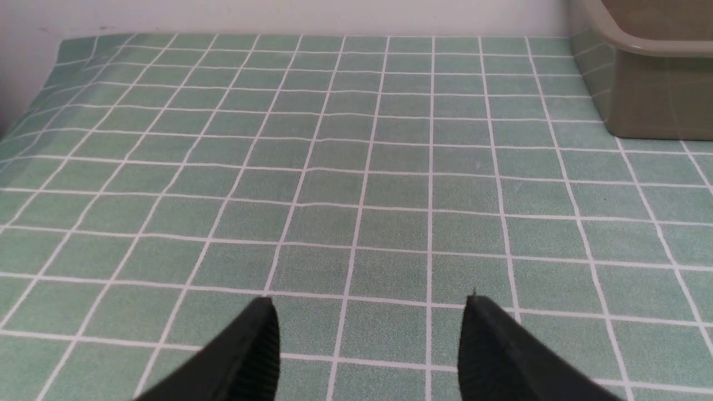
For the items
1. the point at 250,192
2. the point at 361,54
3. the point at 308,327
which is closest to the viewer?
the point at 308,327

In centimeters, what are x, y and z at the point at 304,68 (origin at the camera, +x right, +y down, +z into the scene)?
(-5.3, -13.5, 49.1)

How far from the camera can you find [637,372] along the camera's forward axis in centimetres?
24.9

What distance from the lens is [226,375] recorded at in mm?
82

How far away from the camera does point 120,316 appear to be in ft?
0.923

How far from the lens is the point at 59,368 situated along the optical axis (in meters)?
0.258

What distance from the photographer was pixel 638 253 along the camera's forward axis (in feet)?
1.006

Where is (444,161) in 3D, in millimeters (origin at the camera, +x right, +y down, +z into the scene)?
(64, -34, 378)

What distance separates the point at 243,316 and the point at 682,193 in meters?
0.347

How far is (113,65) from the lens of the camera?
50.4cm

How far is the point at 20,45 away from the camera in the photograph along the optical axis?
0.600 m

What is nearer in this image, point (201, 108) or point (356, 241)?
point (356, 241)

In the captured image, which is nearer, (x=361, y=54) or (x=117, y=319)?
(x=117, y=319)

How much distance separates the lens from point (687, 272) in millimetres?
295

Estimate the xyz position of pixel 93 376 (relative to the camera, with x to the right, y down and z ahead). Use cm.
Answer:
(-13.3, 8.6, 25.5)

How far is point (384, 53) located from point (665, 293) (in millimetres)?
338

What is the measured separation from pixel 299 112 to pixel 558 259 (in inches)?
9.51

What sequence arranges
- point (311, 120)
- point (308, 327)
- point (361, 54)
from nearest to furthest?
point (308, 327) < point (311, 120) < point (361, 54)

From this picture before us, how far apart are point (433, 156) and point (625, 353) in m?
0.187

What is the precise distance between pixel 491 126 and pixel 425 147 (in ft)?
0.207

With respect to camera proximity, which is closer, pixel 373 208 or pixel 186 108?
pixel 373 208

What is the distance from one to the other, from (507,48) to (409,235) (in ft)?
0.949

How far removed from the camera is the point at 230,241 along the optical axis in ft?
1.055
